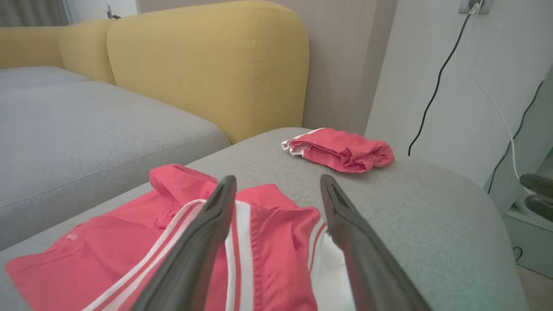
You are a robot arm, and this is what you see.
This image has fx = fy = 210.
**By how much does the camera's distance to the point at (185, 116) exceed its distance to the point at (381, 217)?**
Around 0.39 m, I think.

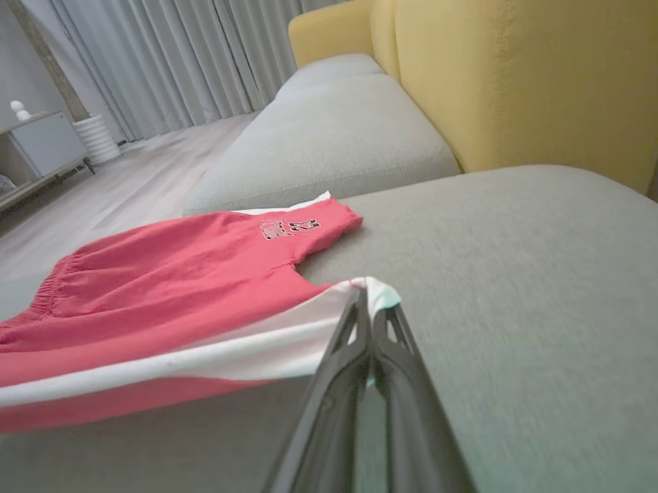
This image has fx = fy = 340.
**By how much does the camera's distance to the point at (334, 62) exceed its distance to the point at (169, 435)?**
Around 1.98 m, I think.

